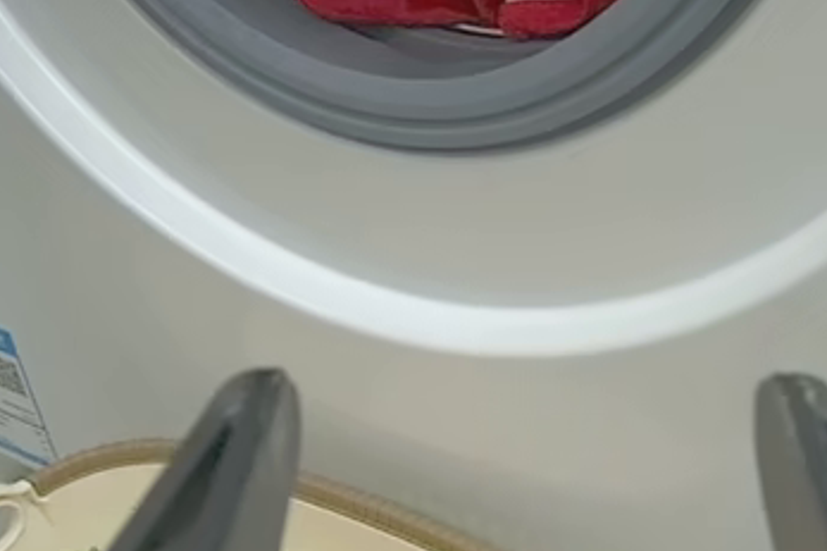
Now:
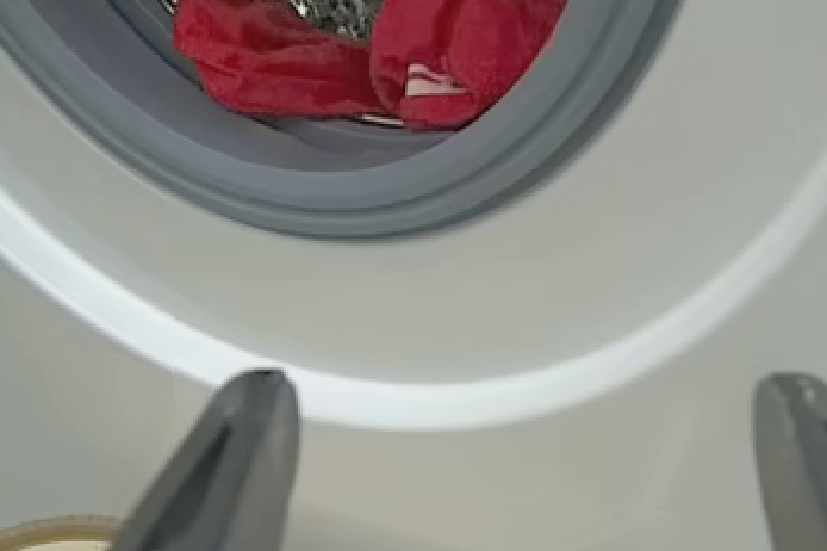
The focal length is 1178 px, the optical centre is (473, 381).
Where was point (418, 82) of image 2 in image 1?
out of view
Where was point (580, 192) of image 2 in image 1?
[704, 99]
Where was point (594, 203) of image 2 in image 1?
[720, 112]
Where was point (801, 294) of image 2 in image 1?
out of view
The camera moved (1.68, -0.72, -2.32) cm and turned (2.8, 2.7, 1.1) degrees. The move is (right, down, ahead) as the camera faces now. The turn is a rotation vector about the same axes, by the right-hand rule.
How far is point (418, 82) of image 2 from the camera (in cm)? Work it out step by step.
In image 1: out of view, so can't triangulate
Estimated depth ≈ 48.0 cm
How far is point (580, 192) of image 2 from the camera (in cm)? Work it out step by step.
In image 1: (704, 99)
Lens distortion: small
With the camera's turn undone = (704, 99) rotated by (-2.8, -2.7, -1.1) degrees = (640, 157)
Shift in x = 640 - 580 = 60 px
Pixels from centre = 640 - 473 = 167 px
Depth = (focal length × move right - pixels from centre × move ahead) / shift = (1178 × 1.68 - 167 × (-2.32)) / 60 = (1979.04 - (-387.44)) / 60 = 2366.48 / 60 = 39.4 cm
